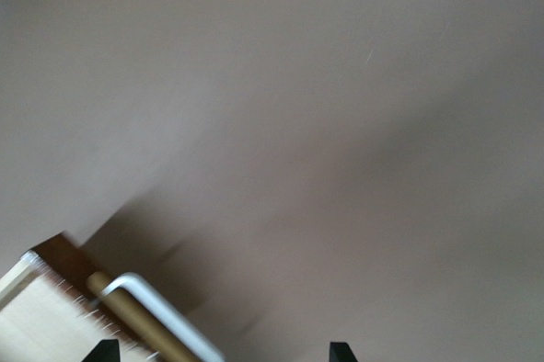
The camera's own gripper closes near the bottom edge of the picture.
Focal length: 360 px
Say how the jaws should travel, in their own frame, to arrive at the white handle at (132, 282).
Left: 11.5 centimeters, down: 3.0 centimeters, forward: 21.6 centimeters
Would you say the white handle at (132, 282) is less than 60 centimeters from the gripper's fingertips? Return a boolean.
True
